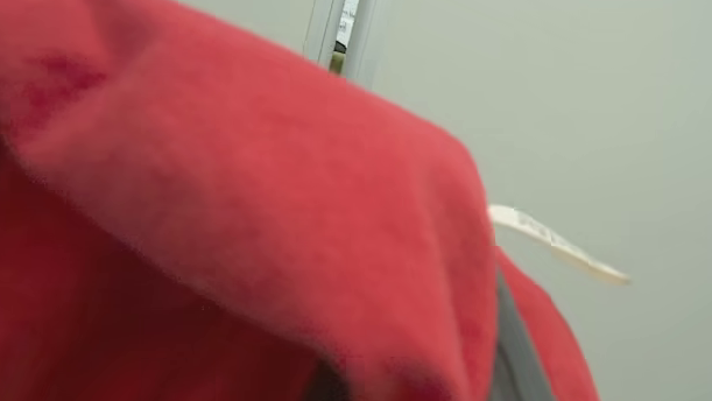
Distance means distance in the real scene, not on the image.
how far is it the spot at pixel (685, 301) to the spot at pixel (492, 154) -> About 34.9 cm
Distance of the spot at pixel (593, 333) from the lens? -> About 69.5 cm
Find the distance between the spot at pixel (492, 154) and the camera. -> About 64.7 cm
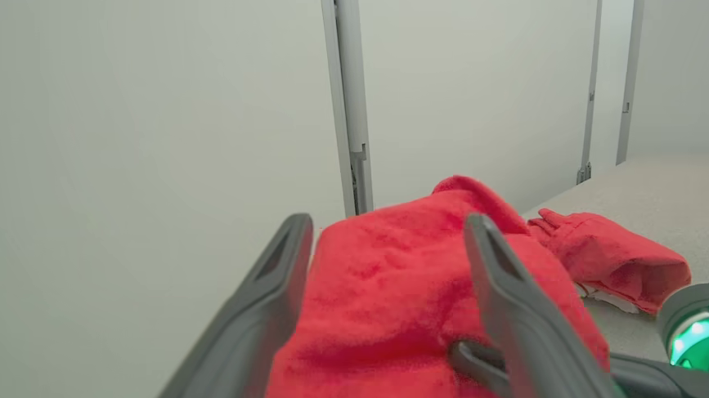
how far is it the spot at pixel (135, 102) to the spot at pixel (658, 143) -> About 134.6 cm
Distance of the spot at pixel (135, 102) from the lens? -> About 54.4 cm
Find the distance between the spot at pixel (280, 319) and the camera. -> About 8.4 cm
